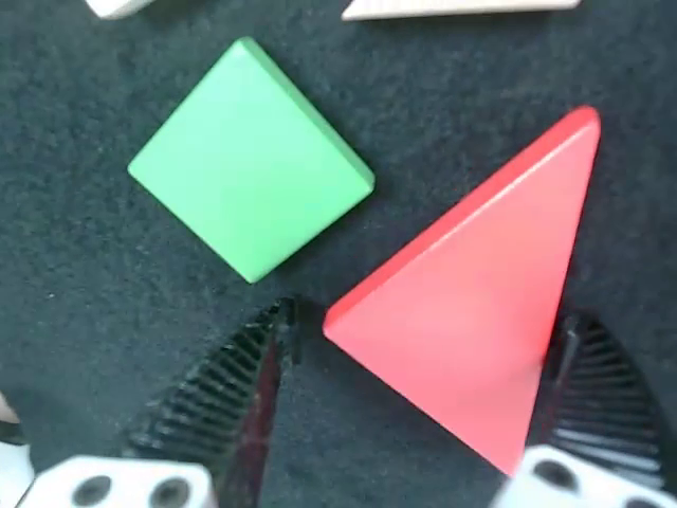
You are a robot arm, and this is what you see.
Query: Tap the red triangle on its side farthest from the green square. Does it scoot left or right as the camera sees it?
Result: Left.
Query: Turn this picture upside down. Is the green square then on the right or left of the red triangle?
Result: Right.
